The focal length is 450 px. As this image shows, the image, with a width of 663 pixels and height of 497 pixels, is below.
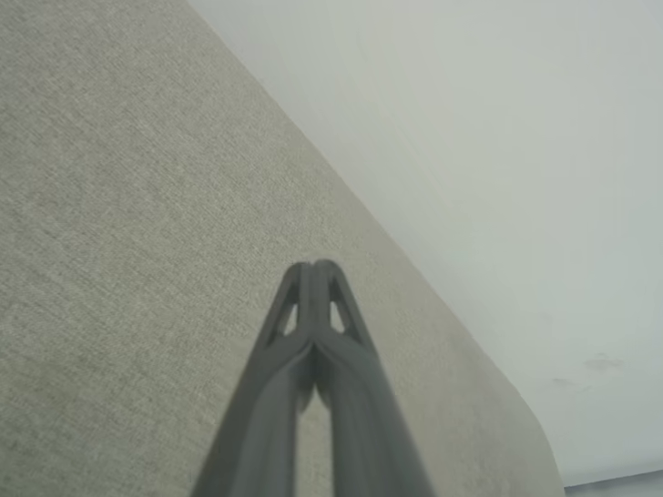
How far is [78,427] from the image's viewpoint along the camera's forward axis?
0.161m

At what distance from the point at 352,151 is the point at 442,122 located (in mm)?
129

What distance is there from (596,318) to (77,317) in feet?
2.827

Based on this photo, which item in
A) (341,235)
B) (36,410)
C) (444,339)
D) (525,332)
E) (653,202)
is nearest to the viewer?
(36,410)

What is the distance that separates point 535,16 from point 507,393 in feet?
1.537

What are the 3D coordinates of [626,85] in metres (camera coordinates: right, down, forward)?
(0.374, -0.208, 0.554)

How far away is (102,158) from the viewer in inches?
8.49

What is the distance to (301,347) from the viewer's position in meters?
0.079

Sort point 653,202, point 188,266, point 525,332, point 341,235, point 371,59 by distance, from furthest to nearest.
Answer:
1. point 525,332
2. point 653,202
3. point 371,59
4. point 341,235
5. point 188,266

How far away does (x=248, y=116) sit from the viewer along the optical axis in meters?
0.359

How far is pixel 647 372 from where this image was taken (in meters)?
0.891

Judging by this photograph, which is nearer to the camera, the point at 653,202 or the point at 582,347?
the point at 653,202

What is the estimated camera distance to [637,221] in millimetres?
676

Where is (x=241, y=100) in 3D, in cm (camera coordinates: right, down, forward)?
(-7.3, -12.2, 36.6)

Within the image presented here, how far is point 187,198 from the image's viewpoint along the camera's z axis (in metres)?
0.251

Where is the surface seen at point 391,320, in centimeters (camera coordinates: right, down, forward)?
(5.1, 6.2, 38.8)

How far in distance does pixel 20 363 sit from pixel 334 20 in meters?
0.512

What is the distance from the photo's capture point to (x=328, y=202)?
15.97 inches

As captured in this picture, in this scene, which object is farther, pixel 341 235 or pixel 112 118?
pixel 341 235

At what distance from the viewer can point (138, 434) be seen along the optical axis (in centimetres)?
17.7

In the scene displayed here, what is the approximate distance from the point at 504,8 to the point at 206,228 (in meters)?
0.465

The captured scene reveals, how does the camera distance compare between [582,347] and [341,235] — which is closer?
[341,235]

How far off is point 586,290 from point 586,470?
68.9cm
